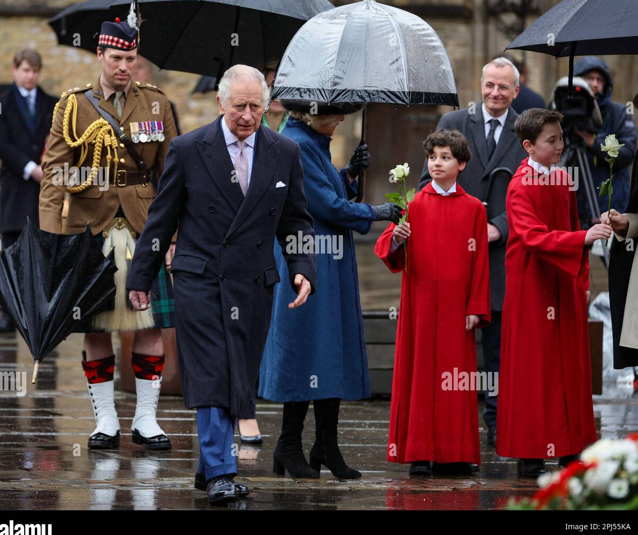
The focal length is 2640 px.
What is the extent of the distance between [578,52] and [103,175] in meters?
2.71

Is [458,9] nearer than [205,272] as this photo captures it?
No

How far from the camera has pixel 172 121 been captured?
15.1 m

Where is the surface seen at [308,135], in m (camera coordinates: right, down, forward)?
(-0.05, -0.65, 13.00)

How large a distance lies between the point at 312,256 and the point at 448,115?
4.34m

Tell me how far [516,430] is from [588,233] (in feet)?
4.09

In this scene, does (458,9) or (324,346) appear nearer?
(324,346)

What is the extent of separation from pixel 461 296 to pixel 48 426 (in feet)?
11.6

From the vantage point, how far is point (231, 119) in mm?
11586

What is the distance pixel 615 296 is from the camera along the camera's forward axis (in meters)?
13.6

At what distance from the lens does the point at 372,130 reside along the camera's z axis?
2280 inches

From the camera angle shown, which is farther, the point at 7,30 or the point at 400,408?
the point at 7,30

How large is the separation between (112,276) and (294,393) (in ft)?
5.58

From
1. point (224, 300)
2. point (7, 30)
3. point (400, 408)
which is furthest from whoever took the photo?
point (7, 30)

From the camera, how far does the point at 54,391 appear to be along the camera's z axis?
18715 mm

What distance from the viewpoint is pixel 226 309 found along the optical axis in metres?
11.3

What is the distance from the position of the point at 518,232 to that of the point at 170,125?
272 cm

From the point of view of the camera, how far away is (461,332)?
522 inches

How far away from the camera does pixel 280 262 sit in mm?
13312

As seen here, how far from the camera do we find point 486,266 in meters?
13.3

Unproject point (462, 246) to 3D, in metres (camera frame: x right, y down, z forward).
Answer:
(0.72, -0.10, 13.31)

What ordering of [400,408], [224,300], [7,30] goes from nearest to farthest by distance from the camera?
[224,300], [400,408], [7,30]

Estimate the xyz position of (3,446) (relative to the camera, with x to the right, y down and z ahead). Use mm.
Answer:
(-1706, 968, 14293)
